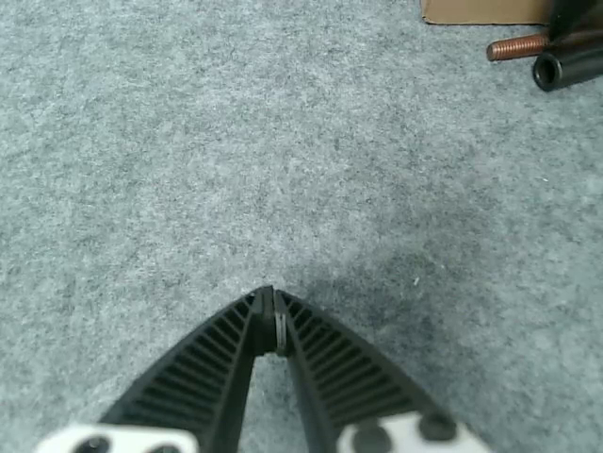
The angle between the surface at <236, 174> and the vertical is 90°.
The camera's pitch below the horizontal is 65°.
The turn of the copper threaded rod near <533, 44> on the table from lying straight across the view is 7°.
